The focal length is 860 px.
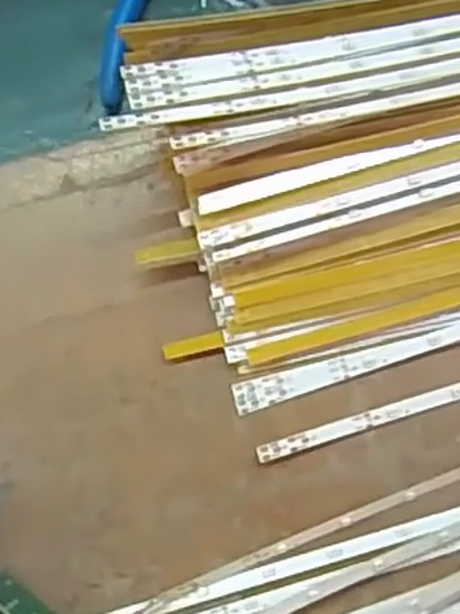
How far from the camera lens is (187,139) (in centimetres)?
27.7

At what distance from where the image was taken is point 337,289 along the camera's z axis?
319 millimetres

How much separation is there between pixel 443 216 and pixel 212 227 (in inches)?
3.31

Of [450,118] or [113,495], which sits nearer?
[450,118]

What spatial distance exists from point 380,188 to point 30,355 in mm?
146

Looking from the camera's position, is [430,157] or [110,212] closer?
[430,157]

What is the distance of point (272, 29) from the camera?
12.49 inches

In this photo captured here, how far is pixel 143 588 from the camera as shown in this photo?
1.044 feet

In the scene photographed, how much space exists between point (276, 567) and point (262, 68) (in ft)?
0.59

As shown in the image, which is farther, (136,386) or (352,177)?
(136,386)

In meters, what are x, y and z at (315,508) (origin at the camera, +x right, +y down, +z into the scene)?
(0.032, 0.075, 0.321)

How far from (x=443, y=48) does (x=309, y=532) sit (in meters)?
0.18

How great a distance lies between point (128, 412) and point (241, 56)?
13.7 centimetres

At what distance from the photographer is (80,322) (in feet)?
1.08

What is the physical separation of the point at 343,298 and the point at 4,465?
142 mm

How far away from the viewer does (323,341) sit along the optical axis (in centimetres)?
32.3

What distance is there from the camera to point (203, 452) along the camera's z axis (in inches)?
12.78

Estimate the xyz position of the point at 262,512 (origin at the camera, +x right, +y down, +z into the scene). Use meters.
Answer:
(0.012, 0.077, 0.323)

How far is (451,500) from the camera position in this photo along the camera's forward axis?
321mm

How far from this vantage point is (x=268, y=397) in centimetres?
32.3

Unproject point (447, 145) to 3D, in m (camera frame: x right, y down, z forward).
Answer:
(0.074, -0.055, 0.296)
